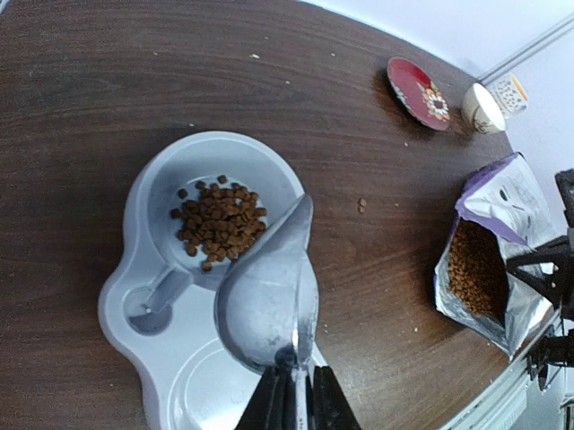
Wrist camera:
Check: pixel (356, 123) nearer than 70 centimeters to camera? Yes or no?

yes

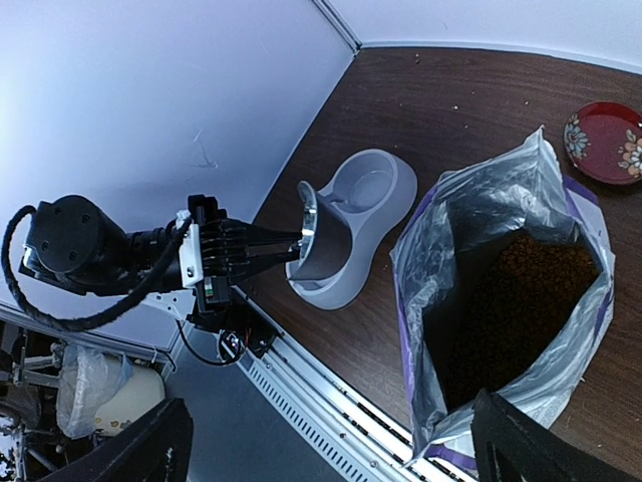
Check: pixel (357, 185) nearer than 30 centimeters to camera? Yes or no?

no

